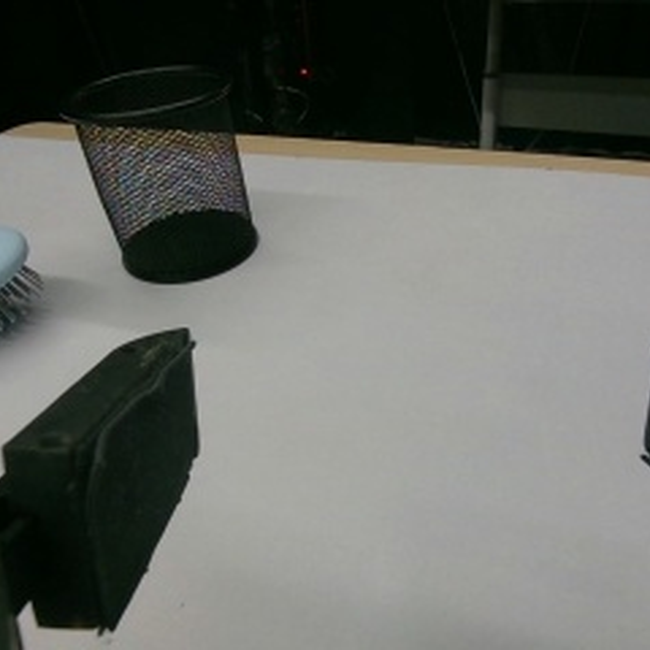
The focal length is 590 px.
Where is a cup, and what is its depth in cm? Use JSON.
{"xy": [150, 115], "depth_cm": 28.0}
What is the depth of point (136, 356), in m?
0.085
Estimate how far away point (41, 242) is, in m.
0.391
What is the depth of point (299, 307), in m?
0.312
